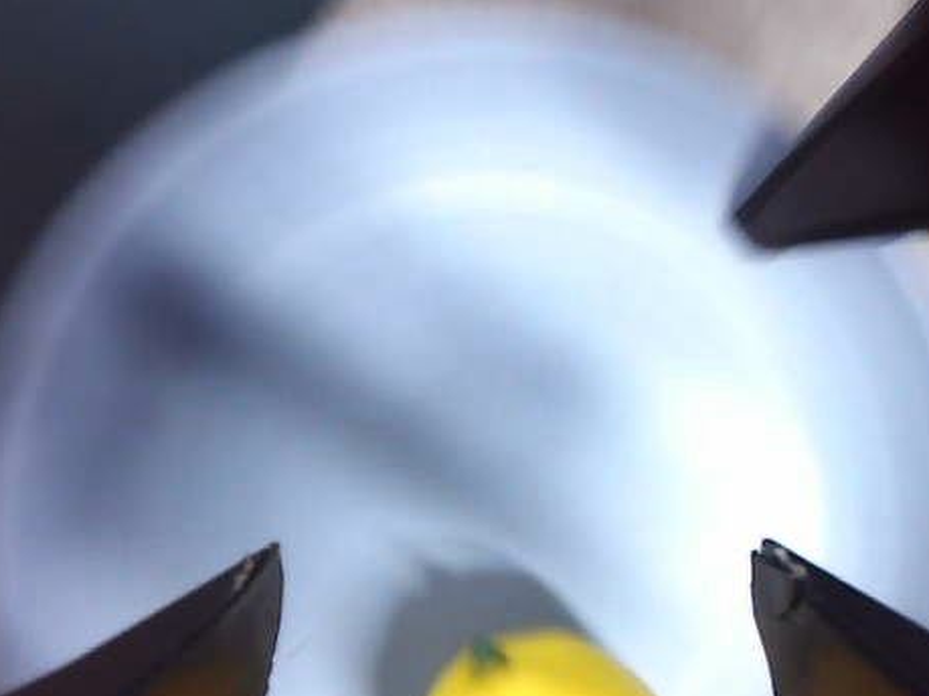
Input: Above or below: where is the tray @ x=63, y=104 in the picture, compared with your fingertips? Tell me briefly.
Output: The tray @ x=63, y=104 appears above the fingertips in the picture.
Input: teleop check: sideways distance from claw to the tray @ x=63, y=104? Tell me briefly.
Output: Should be 146 millimetres to the left.
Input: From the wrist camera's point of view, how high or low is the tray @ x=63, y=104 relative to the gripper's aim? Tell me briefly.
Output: A correction of 53 millimetres up.
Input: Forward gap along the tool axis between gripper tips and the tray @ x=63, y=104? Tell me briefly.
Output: The tray @ x=63, y=104: 202 millimetres.
